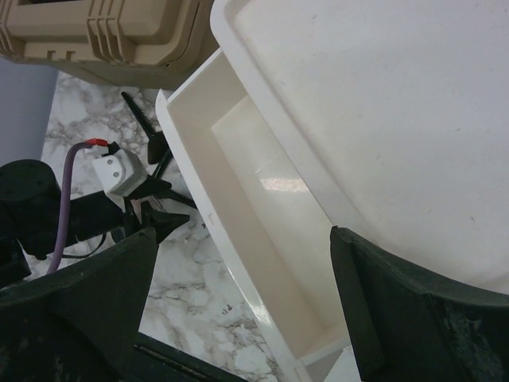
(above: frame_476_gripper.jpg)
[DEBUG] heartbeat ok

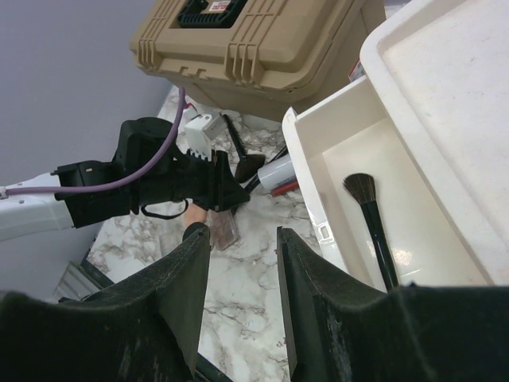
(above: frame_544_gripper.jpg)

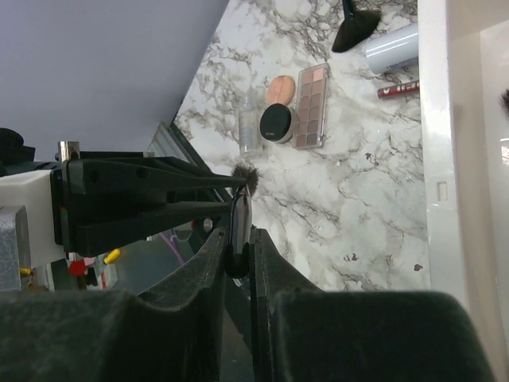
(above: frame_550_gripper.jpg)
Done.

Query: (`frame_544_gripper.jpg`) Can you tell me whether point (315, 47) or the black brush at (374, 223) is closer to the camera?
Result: the black brush at (374, 223)
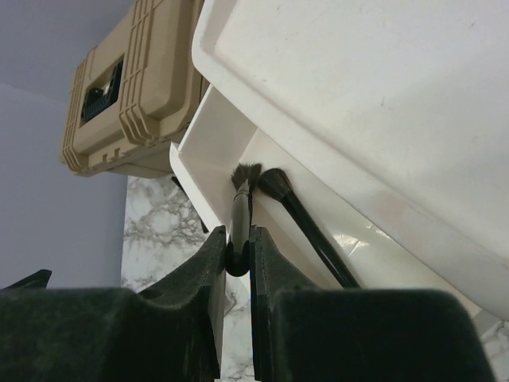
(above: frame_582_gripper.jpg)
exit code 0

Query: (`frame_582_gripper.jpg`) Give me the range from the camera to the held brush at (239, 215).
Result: approx. 14.6 centimeters
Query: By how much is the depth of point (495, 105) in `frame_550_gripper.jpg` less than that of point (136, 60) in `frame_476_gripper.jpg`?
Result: 18.0 centimeters
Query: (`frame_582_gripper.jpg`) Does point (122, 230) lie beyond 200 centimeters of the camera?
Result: no
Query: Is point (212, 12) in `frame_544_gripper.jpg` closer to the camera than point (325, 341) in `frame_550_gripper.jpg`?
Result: no
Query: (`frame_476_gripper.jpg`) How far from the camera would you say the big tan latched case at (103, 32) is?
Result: approx. 36.2 centimeters
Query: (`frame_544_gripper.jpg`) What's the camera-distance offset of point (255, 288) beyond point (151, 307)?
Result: approx. 44.8 centimeters
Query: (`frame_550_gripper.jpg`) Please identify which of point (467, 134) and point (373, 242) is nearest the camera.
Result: point (467, 134)
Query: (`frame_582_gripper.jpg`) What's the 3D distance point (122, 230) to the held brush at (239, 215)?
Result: approx. 85.4 centimeters
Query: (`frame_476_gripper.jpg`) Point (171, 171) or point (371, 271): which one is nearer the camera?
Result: point (371, 271)
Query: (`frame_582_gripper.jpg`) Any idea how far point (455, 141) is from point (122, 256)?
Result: approx. 85.8 centimeters
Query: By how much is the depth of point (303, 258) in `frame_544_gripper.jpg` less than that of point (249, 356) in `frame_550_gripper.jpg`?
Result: 41.7 centimeters
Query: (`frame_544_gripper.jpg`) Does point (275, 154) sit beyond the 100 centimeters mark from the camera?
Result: no
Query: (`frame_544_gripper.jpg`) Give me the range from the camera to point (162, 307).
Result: approx. 7.3 centimeters
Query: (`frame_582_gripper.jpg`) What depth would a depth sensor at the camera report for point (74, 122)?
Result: approx. 57.6 centimeters
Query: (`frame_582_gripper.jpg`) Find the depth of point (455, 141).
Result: approx. 11.5 centimeters
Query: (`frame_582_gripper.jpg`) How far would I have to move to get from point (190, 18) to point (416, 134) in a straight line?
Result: approx. 35.3 centimeters
